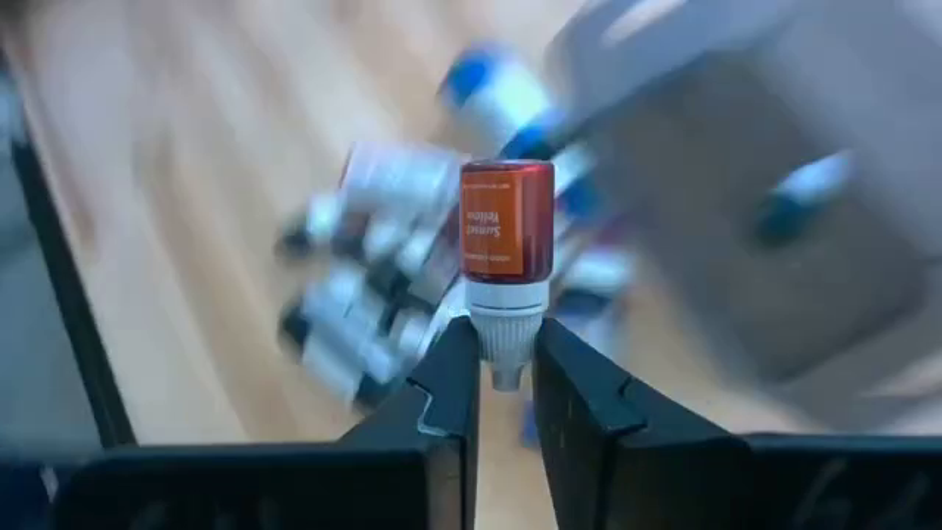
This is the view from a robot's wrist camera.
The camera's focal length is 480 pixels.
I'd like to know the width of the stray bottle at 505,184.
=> 1.6 cm.
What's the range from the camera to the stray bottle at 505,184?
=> 9.1 cm.
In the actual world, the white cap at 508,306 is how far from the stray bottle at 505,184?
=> 2.4 cm.
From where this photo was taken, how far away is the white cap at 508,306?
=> 9.4 cm.
